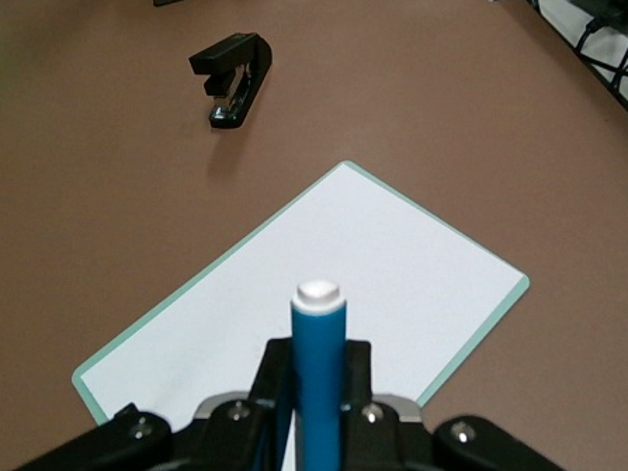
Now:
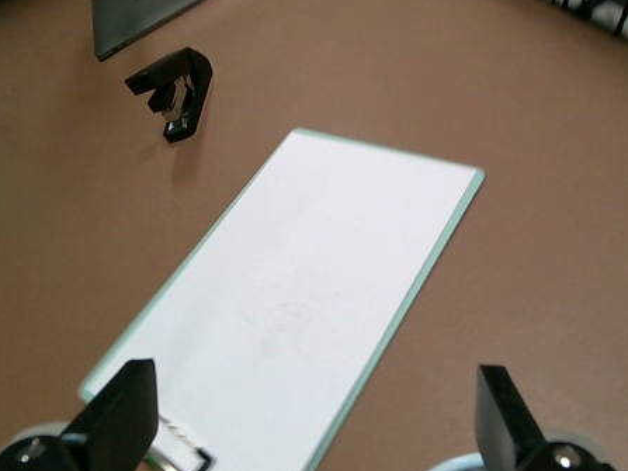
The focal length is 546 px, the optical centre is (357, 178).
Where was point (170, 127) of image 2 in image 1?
[218, 112]
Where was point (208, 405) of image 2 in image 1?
hidden
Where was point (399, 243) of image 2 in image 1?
[430, 328]
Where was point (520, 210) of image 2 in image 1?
[558, 334]
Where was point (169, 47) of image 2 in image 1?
[232, 18]
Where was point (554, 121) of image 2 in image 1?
[610, 249]
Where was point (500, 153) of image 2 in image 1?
[550, 265]
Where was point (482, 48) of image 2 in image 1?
[554, 140]
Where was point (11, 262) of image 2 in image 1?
[24, 202]
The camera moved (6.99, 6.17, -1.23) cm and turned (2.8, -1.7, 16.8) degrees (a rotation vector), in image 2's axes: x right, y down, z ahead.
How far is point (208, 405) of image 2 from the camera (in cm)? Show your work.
In image 1: hidden, so can't triangulate
Estimated depth: about 38.5 cm
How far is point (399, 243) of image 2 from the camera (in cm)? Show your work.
In image 1: (430, 328)
Lens distortion: small
With the camera's turn undone = (430, 328) rotated by (-2.8, 1.7, -16.8) degrees = (492, 327)
Disparity in x = 492 - 399 = 93 px
Pixels from centre = 492 - 357 = 135 px
Depth = (focal length * move right - pixels from centre * move ahead) / disparity = (546 * 6.99 - 135 * (-1.23)) / 93 = (3816.54 - (-166.05)) / 93 = 3982.59 / 93 = 42.8 cm
